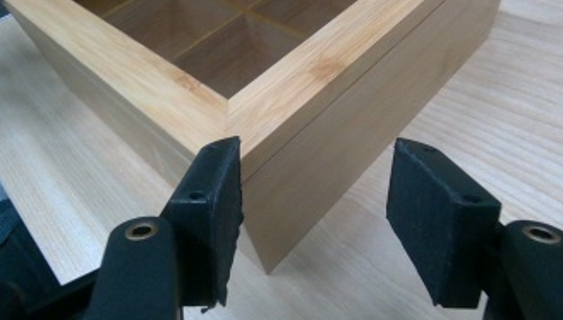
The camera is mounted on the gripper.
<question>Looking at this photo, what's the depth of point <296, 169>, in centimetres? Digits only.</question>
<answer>14.1</answer>
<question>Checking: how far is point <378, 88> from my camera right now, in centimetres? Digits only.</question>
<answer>16.7</answer>
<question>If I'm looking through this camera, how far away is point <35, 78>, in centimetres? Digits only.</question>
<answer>31.2</answer>
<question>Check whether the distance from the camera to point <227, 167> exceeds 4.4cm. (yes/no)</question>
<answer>yes</answer>
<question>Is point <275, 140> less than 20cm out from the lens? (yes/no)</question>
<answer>yes</answer>
